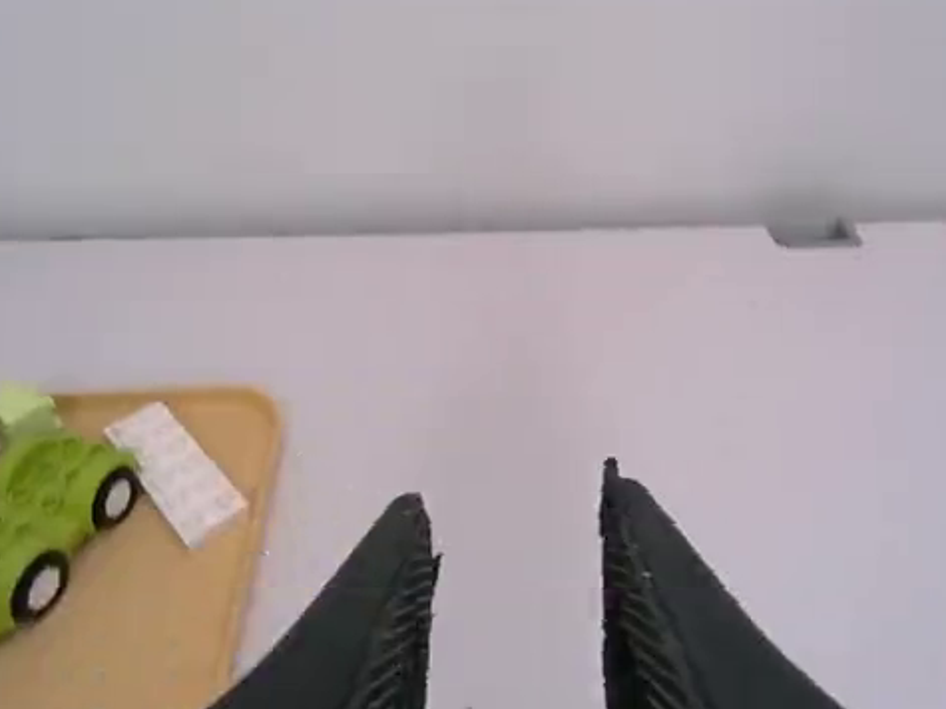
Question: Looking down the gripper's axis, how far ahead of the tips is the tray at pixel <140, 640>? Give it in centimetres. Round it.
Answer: ~15 cm.

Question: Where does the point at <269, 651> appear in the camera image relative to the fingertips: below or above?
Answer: Below.

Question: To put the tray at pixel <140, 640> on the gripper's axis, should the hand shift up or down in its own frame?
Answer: Down.

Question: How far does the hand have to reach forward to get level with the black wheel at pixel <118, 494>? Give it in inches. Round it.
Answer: ~8 in.

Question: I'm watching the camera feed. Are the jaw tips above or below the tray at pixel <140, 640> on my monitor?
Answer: Above.

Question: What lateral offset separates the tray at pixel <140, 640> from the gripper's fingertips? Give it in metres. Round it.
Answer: Left: 0.16 m.

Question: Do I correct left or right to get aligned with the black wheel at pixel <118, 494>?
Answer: Left.

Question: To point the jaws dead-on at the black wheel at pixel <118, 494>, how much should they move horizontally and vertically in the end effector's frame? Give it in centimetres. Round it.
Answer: Left: 19 cm; down: 20 cm.

